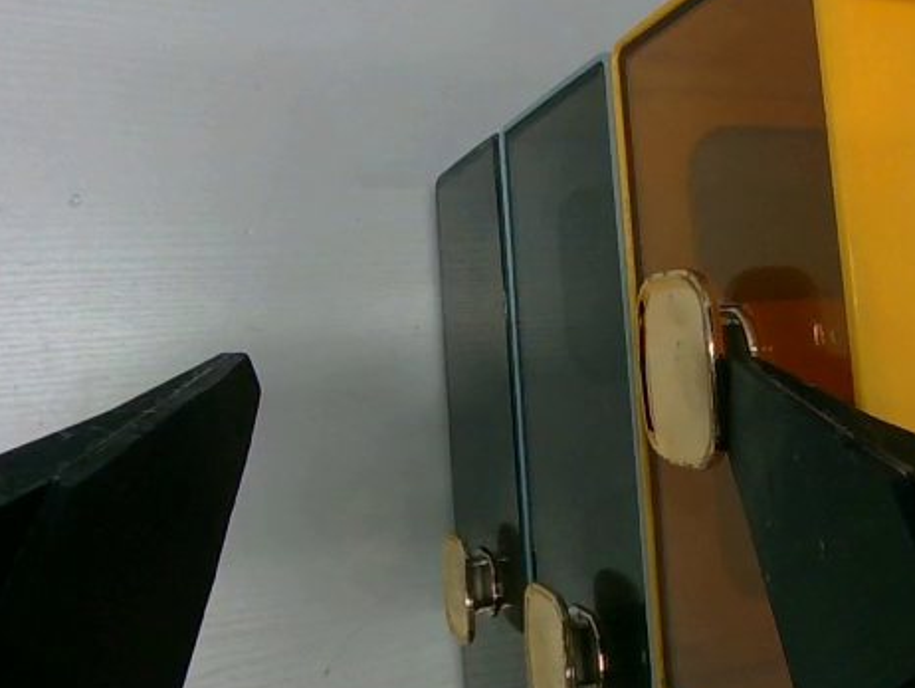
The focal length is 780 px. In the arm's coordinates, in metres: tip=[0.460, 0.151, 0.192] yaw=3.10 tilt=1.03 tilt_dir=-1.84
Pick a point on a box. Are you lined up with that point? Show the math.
Box: pixel (906, 149)
Where the gripper would land, going straight down: (330, 369)
Error right in the picture ≈ 0.064 m
Error up in the picture ≈ 0.039 m
Picture right, in the arm's axes = (cos(yaw), sin(yaw)) = (cos(3.10), sin(3.10)) = (-0.999, 0.042)
Picture up, in the arm's axes = (-sin(yaw), cos(yaw)) = (-0.042, -0.999)
Move = error right · picture right + error up · picture up = 0.064 · (-0.999, 0.042) + 0.039 · (-0.042, -0.999) = (-0.066, -0.036) m
Goal = tip + move = (0.460, 0.151) + (-0.066, -0.036) = (0.394, 0.115) m
Distance to move = √((-0.066)² + (-0.036)²) = 0.075 m
Lined up (within 0.02 m)? 0.075 ≥ 0.02, so no
